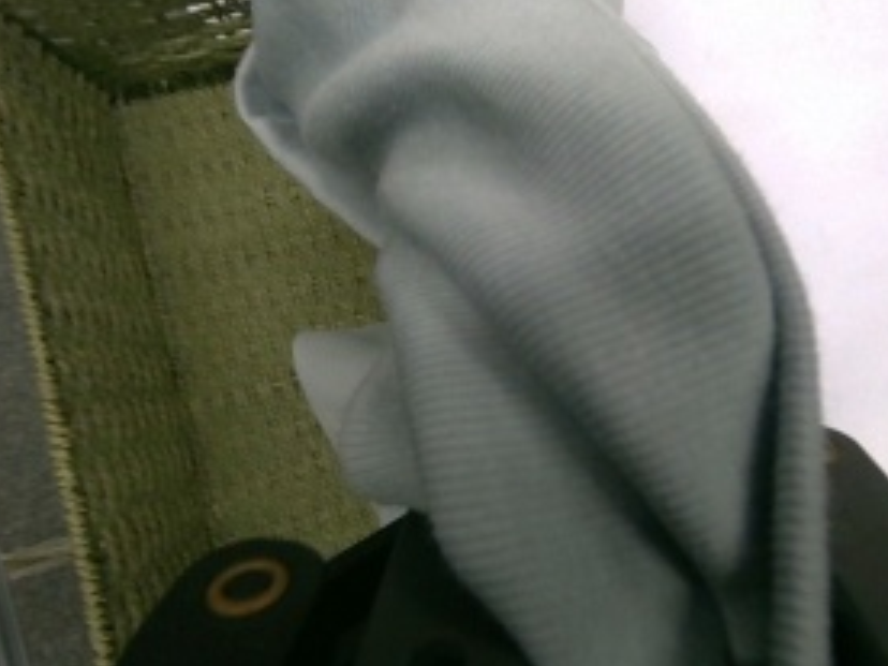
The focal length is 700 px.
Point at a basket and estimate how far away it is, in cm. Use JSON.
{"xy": [185, 259], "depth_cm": 38.3}
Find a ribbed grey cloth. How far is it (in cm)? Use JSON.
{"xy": [571, 403], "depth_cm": 6.5}
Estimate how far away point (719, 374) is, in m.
0.064
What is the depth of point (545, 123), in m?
0.068
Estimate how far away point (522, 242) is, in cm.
6.7
